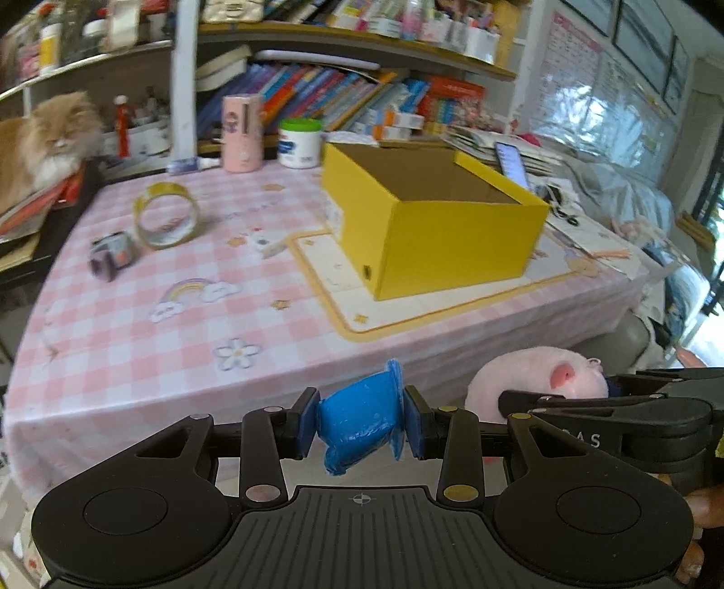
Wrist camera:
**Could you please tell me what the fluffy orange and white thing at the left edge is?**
It is a long-haired cat.

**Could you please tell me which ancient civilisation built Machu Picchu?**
The Inca civilisation.

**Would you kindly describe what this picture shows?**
A black gripper holds a crumpled blue object in front of a table with a checked cloth, with shelves of books and a cluttered room behind it.

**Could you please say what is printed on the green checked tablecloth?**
The checked tablecloth is pink and white, with rainbows and flowers.

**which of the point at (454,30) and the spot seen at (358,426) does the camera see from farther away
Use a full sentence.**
Between the spot seen at (358,426) and the point at (454,30), the one that lies farther from the camera is the point at (454,30).

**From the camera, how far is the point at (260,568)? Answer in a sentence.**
The distance from the camera to the point at (260,568) comes out to 40 millimeters.

